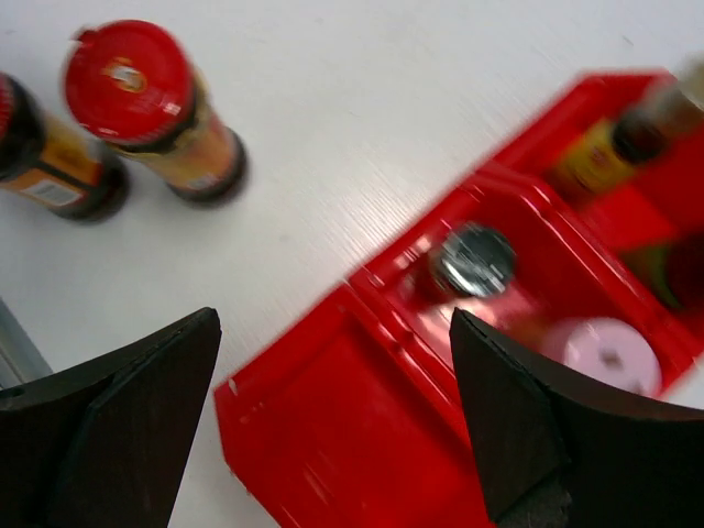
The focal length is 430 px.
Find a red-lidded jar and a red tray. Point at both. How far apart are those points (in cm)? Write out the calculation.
Red-lidded jar: pixel (135, 92), depth ~ 21.5 cm
Red tray: pixel (343, 429), depth ~ 32.0 cm
Gap in the image plane ~ 23.2 cm
Depth gap = 32.0 - 21.5 = 10.5 cm
Total distance = sqrt(gap in the image plane**2 + depth gap**2) = sqrt(23.2**2 + 10.5**2) = 25.5 cm
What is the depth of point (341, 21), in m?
0.363
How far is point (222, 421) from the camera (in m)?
0.268
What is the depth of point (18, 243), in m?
0.344
